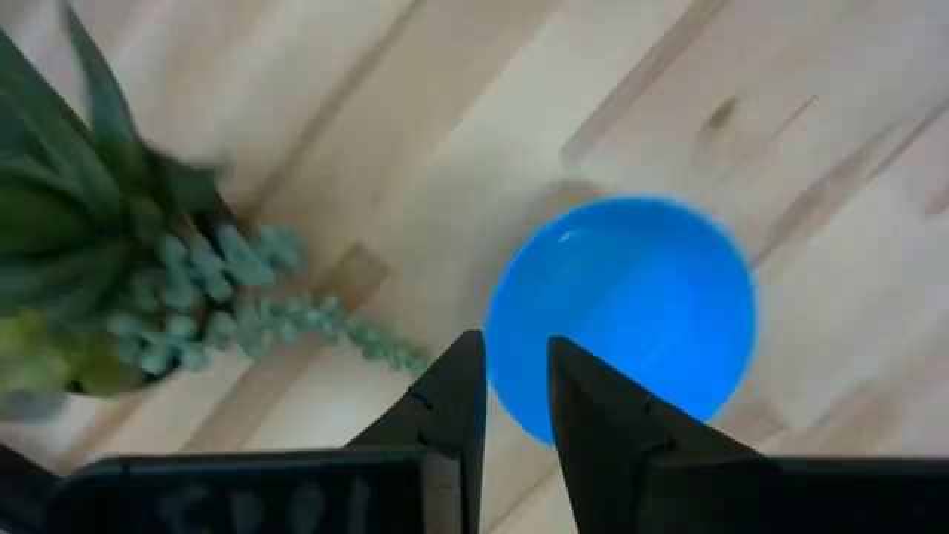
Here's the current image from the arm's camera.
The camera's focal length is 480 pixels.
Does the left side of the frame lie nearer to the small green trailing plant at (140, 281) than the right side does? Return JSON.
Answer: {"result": "yes"}
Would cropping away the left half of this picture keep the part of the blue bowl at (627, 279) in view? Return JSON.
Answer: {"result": "yes"}
